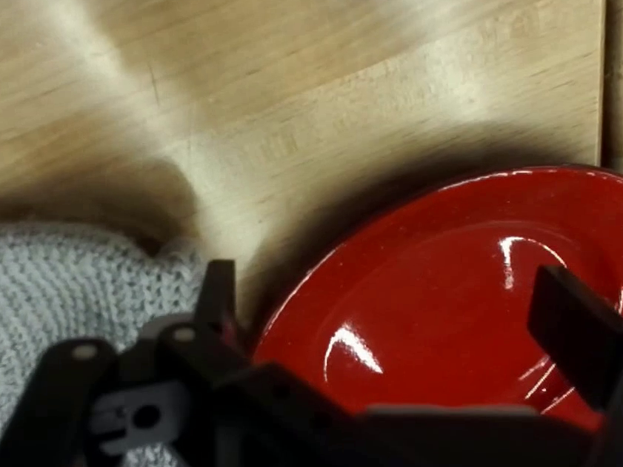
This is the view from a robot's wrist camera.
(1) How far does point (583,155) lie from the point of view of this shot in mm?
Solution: about 276 mm
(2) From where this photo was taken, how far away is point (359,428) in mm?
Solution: about 83 mm
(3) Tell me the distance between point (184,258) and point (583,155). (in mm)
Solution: about 203 mm
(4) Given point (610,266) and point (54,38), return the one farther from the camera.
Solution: point (610,266)
